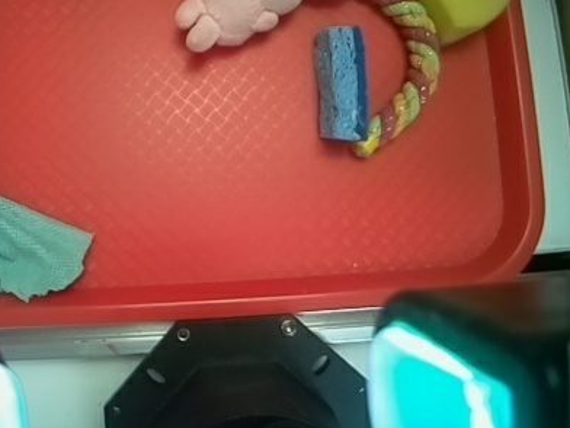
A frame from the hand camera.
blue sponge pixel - (342, 82)
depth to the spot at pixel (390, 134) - 29.0 cm
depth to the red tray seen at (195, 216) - 28.3 cm
